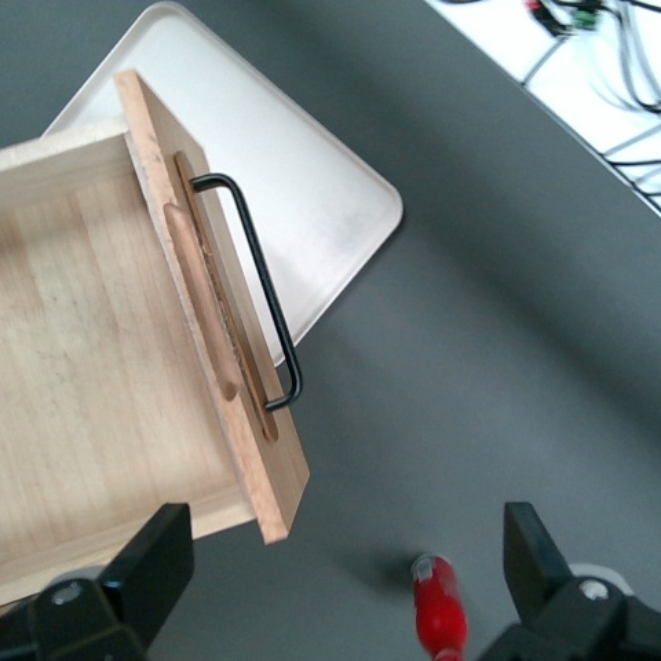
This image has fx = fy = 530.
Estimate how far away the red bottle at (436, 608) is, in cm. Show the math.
Physical size ≈ 4.6 cm
Endpoints: (416, 610), (461, 606)
Size in pixels = √((461 − 416)² + (610 − 606)²) = 45 px
Distance from the camera = focal length × physical size ÷ size in pixels = 530 × 4.6 ÷ 45 = 54.2 cm
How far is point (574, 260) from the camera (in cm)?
61.5
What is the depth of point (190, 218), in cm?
33.4
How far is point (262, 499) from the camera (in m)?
0.325
